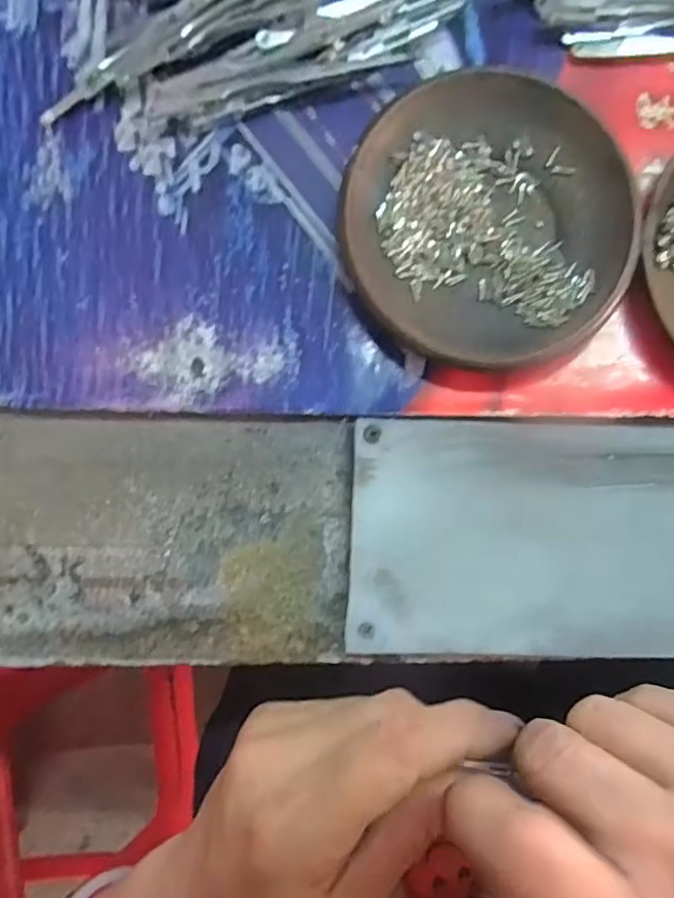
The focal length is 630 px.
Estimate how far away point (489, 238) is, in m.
0.240
